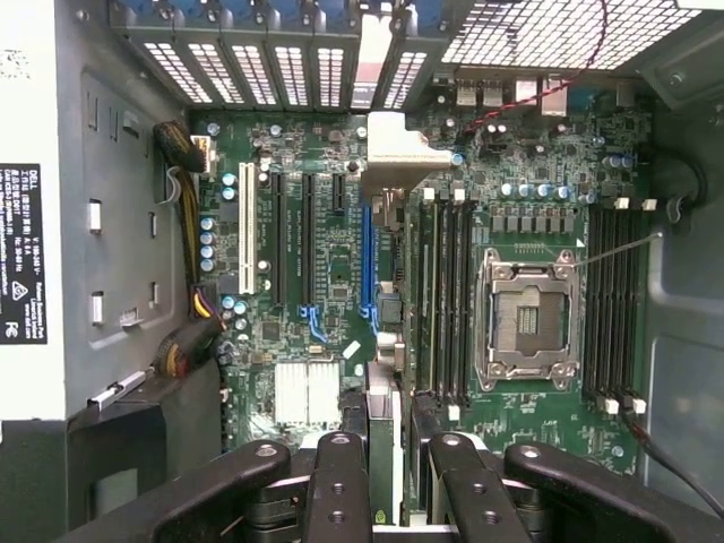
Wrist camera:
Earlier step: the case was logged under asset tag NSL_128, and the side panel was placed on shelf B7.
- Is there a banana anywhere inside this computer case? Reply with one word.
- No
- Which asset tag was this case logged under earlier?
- The case was logged under asset tag NSL_128.
- Checking: how far is the processor socket near <529, 324> from the gpu near <385, 396> (inches)? Answer in a sentence.
- Taking depth into account, the processor socket near <529, 324> and the gpu near <385, 396> are 8.4 inches apart.
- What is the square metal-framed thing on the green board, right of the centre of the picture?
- A CPU socket
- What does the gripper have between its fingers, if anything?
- The gripper is holding an upright expansion card, which looks like a graphics card, seen edge-on.
